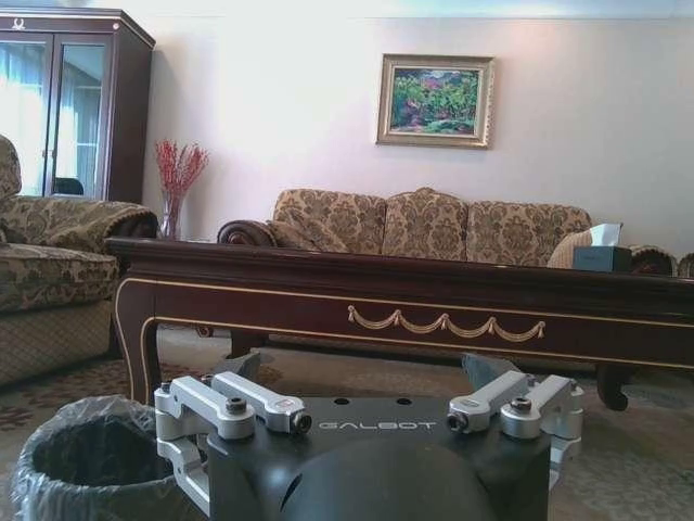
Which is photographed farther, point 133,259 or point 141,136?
point 141,136

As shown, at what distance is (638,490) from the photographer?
0.99m

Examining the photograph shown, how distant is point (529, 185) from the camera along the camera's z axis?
294.2cm

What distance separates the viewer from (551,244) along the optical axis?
8.473ft

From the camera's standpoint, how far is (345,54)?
3099 mm

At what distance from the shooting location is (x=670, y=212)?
281.4cm

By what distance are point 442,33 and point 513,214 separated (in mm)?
1431

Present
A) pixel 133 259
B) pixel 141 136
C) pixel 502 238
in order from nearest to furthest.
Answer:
pixel 133 259, pixel 502 238, pixel 141 136

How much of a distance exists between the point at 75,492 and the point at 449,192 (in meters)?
2.90

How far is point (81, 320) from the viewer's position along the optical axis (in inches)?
60.59

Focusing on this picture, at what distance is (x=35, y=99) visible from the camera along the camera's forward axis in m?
2.99

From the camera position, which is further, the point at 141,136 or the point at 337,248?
the point at 141,136

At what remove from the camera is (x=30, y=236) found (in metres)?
1.71

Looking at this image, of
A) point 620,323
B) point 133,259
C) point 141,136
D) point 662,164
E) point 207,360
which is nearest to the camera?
point 620,323

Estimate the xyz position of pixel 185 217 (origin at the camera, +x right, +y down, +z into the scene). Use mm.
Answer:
(-1185, -344, 3230)

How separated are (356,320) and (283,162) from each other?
2.36 metres

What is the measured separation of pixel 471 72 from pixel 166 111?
89.95 inches

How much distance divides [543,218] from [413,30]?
5.358ft

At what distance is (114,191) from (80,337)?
172.1cm

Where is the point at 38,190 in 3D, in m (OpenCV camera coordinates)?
(-2.108, -0.503, 2.930)

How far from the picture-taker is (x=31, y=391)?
4.352 feet

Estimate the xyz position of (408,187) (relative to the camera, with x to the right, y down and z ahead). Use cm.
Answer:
(47.7, -54.2, 304.8)

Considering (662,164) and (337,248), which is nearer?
(337,248)
